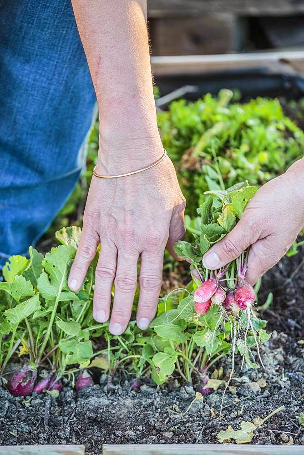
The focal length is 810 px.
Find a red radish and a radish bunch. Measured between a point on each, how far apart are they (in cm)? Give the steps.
Red radish: pixel (22, 381), depth: about 76.8 cm
Radish bunch: pixel (223, 297), depth: about 70.6 cm
Gap across the image: about 20.5 cm
Depth gap = 76.8 - 70.6 = 6.2 cm
Straight-line distance = sqrt(gap across the image^2 + depth gap^2) = sqrt(20.5^2 + 6.2^2) = 21.4 cm
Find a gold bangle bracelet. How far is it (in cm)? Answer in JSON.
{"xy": [133, 172], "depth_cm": 71.7}
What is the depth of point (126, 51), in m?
0.708
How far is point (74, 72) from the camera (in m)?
0.901
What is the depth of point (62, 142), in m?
0.950
